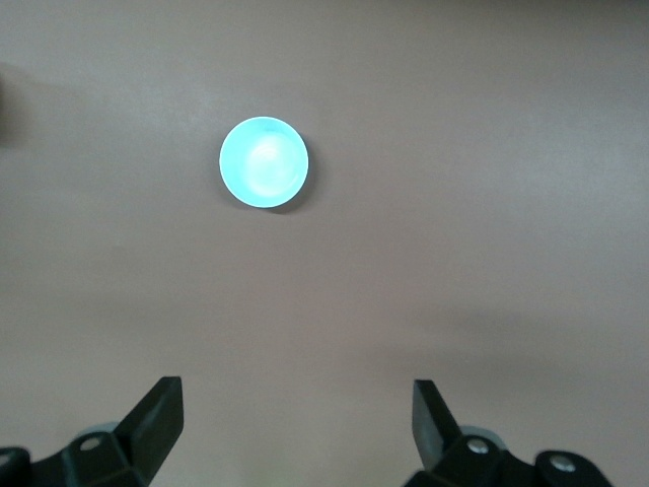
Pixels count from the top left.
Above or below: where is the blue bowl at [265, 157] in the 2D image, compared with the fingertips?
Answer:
The blue bowl at [265, 157] appears above the fingertips in the 2D image.
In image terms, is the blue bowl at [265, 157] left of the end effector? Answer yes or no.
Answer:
yes
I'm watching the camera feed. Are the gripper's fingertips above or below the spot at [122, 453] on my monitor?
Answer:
In the image, the gripper's fingertips are above the spot at [122, 453].
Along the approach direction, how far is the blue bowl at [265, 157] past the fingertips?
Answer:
For the fingertips to be even with the blue bowl at [265, 157], the arm must advance 16.3 in.
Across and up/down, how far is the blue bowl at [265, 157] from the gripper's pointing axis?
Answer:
The alignment correction needed for the blue bowl at [265, 157] in the gripper's own frame is 2.9 in left and 5.4 in up.
